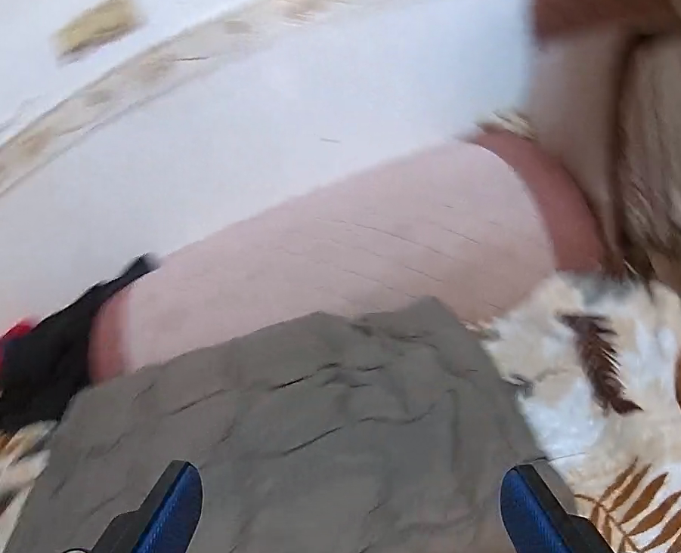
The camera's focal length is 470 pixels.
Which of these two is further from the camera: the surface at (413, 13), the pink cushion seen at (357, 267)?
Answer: The surface at (413, 13) is further away.
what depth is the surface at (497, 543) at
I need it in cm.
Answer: Roughly 24.2 centimeters.
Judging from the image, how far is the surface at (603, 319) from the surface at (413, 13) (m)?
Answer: About 0.652 meters, straight-line.
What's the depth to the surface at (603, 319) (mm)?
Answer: Looks like 476 millimeters.
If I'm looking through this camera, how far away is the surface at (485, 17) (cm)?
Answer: Looks like 78.9 centimeters.
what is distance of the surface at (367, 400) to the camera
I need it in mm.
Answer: That's 360 millimeters.
